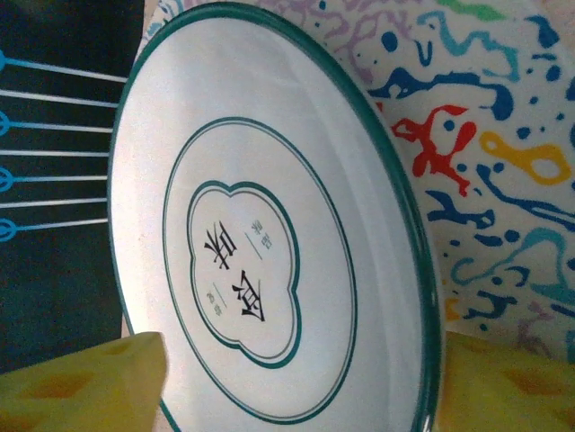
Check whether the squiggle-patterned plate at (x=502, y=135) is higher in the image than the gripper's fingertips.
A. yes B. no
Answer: A.
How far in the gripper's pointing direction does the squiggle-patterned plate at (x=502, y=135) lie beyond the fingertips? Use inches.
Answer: 0.7 inches
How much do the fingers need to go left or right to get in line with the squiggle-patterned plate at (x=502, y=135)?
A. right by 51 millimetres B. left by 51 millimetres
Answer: A.
